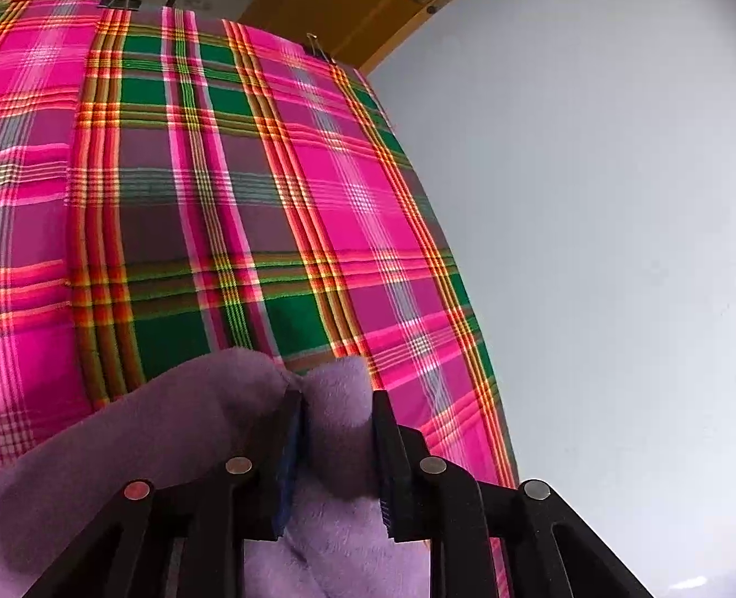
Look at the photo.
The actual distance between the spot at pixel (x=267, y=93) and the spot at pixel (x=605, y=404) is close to 0.942 meters.
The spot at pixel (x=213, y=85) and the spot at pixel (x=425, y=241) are 0.258 meters apart.
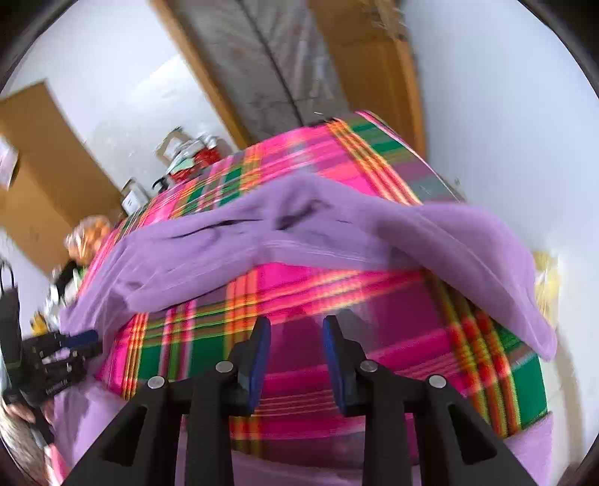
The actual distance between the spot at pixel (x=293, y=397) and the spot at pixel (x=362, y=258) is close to 0.092 meters.
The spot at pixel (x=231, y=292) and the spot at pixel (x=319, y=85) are 1.743 meters apart.
